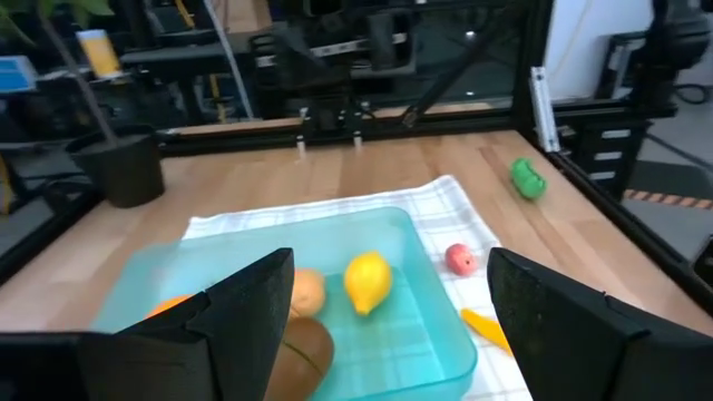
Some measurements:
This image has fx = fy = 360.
Camera-wise, the spot at (x=205, y=95) or the spot at (x=304, y=348), which is closer? Reply in plain English. -> I'd say the spot at (x=304, y=348).
Please report the distance between the lens and the spot at (x=261, y=320). Reply in plain English. -> Approximately 8.2cm.
Looking at this photo, what's the depth of the spot at (x=349, y=205)? Reply in plain English. -> 49.7cm.
The spot at (x=13, y=279) from the spot at (x=645, y=155), distance? Reply in plain English. -> Roughly 297.0cm.
Depth order question: does the spot at (x=569, y=45) come after the spot at (x=13, y=279) going away from the camera? Yes or no? -> yes
Taking depth into account, what's the distance between the spot at (x=349, y=205) and the spot at (x=304, y=348)? Reply in plain English. -> Looks like 26.6cm.
How far into the scene is the spot at (x=645, y=155), counting from the camera? Reply in plain English. -> It's about 230.9cm away.
What is the distance between the spot at (x=205, y=95) and the spot at (x=261, y=320), measured point to point? Reply in plain English. -> Straight line: 261.9cm.
